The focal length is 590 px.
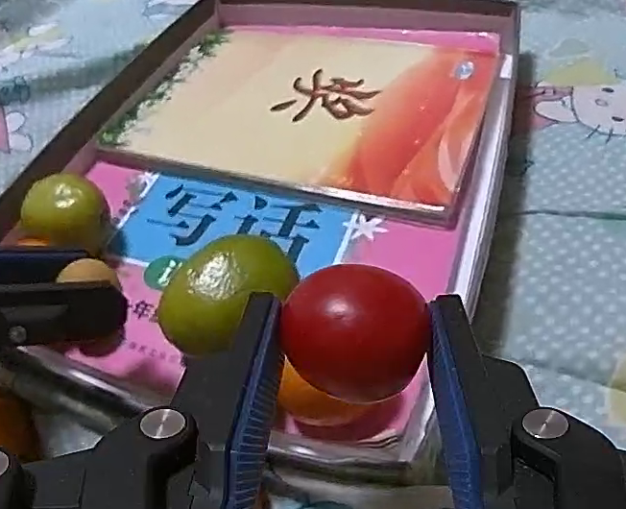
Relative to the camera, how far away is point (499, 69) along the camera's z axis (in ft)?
1.045

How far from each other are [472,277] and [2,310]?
0.157 metres

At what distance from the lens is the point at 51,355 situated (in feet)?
0.676

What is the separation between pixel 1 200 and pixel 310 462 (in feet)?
0.675

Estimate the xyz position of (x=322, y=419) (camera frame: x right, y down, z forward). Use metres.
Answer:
(0.002, 0.053, 0.185)

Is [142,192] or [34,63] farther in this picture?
[34,63]

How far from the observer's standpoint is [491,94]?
304 millimetres

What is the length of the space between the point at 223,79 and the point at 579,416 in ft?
0.905

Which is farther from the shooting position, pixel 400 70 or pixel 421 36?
pixel 421 36

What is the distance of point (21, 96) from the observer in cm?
35.9

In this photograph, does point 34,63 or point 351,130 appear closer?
point 351,130

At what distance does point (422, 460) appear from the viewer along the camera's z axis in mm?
161

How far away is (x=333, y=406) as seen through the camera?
0.182 m

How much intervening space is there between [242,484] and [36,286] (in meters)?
0.112

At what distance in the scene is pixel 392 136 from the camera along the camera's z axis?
0.288m

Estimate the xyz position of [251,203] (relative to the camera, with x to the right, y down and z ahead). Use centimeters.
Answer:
(-3.0, -2.4, 28.4)

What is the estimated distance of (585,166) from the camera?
0.264m
